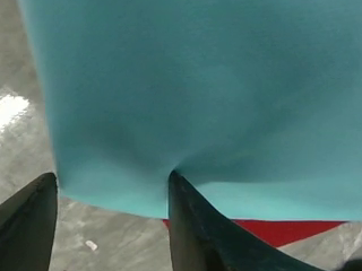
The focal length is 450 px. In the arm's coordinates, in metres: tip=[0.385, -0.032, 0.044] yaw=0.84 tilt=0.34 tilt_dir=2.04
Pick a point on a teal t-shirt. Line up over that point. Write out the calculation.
Teal t-shirt: at (242, 8)
Where the gripper would land: (109, 176)
Offset right in the picture: about 0.038 m
Offset up in the picture: about 0.058 m
Picture right, in the arm's axes = (cos(yaw), sin(yaw)) = (cos(0.84), sin(0.84)) = (0.667, 0.745)
Picture up, in the arm's axes = (-sin(yaw), cos(yaw)) = (-0.745, 0.667)
Move = offset right * picture right + offset up * picture up = 0.038 * (0.667, 0.745) + 0.058 * (-0.745, 0.667) = (-0.018, 0.067) m
Target = tip + move = (0.385, -0.032) + (-0.018, 0.067) = (0.367, 0.035) m
Length of the move = sqrt((-0.018)^2 + 0.067^2) = 0.069 m
Lined up already (within 0.02 m)? 0.069 >= 0.02, so no
